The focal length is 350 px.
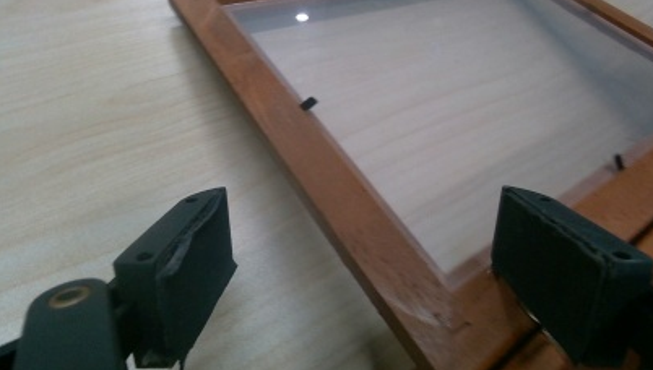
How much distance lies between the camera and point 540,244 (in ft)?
0.25

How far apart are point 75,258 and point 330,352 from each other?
0.304ft

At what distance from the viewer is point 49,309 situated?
56 millimetres

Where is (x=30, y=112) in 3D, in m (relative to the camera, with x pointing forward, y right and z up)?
(0.137, -0.116, 0.028)

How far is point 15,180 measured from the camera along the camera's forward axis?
0.12 meters

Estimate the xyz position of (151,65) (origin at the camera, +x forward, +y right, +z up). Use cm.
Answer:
(16.1, -8.0, 5.5)

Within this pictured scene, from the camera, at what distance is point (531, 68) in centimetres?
23.3

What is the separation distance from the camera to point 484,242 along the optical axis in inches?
6.33

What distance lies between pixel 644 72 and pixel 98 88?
0.36 meters

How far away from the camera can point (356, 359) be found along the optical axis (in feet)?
0.41

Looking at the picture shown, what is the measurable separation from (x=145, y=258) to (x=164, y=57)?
13.2 centimetres

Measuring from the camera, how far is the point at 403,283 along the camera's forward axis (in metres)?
0.09

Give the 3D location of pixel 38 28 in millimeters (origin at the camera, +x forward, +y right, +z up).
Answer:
(155, -127, 69)

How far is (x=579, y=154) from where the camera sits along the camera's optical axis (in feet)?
0.67

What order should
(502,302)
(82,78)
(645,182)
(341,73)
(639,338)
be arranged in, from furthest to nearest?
(341,73) → (82,78) → (645,182) → (502,302) → (639,338)

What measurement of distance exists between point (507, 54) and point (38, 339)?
10.57 inches

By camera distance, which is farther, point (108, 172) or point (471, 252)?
point (471, 252)

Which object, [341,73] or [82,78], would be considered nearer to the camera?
[82,78]

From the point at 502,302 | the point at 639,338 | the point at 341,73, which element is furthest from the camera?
the point at 341,73

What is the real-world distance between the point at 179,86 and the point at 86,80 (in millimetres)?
37

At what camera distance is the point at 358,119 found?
0.18 m

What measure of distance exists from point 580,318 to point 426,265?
0.03 metres

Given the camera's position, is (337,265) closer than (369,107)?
Yes
